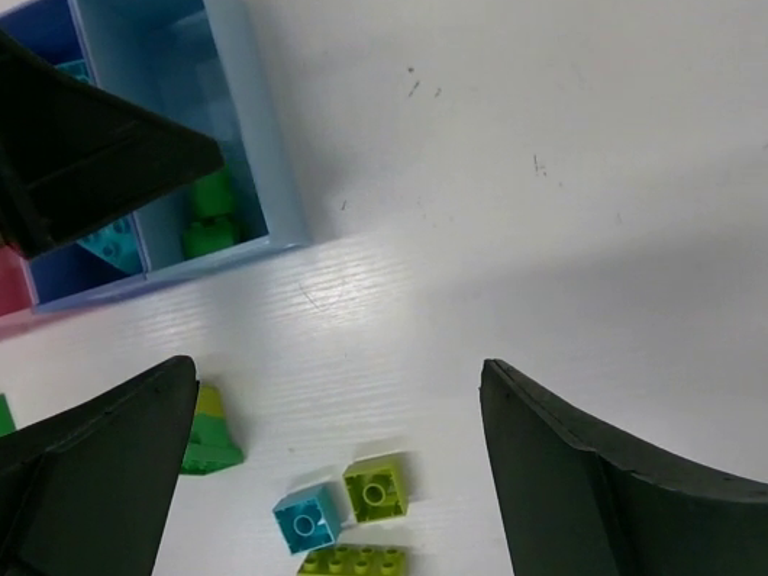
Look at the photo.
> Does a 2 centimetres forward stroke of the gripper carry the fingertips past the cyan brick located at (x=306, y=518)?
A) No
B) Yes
A
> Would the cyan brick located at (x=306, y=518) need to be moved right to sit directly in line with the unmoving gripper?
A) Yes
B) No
A
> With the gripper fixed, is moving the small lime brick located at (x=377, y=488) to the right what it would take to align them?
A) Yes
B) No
B
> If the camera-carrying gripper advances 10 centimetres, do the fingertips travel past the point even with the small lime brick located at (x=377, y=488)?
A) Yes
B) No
A
